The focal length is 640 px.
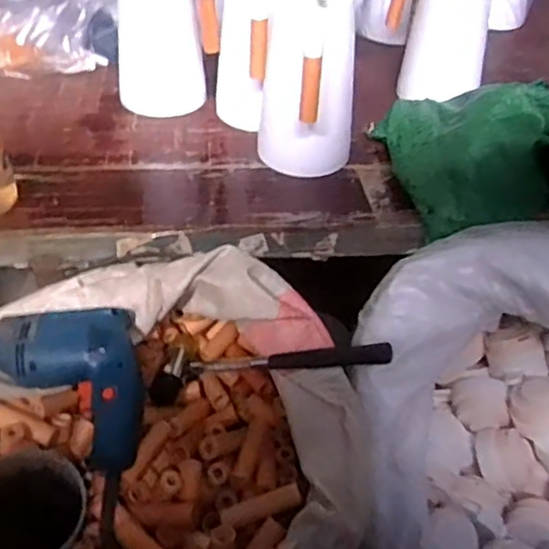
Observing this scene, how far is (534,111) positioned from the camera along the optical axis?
2.686 feet

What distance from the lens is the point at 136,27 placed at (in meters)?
0.915

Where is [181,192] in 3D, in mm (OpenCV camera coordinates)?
(-121, -107, 836)

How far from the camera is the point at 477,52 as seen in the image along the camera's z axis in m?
1.038

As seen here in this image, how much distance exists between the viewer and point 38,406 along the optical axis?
2.292ft

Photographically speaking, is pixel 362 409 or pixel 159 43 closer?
pixel 362 409

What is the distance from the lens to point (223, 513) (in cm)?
63.5

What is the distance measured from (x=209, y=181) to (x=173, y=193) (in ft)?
0.163

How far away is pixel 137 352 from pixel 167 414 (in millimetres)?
81

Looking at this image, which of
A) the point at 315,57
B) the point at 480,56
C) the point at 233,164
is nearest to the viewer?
the point at 315,57

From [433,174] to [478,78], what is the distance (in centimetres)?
35.8

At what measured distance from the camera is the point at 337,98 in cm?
82.5

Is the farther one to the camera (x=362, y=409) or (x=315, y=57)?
(x=315, y=57)

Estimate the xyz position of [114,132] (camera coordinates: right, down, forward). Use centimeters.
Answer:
(-23.0, -20.4, 92.3)

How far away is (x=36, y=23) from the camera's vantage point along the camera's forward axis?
0.992 metres

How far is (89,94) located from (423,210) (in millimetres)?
546

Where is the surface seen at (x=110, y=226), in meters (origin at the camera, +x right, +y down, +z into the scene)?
(-0.196, -0.058, 0.782)

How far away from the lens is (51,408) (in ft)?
2.278

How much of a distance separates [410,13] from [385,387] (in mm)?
669

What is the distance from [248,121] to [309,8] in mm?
224

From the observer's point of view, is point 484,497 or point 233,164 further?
point 233,164

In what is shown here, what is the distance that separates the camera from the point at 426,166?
2.638 feet

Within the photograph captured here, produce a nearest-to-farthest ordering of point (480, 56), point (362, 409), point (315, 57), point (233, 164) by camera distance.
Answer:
1. point (362, 409)
2. point (315, 57)
3. point (233, 164)
4. point (480, 56)
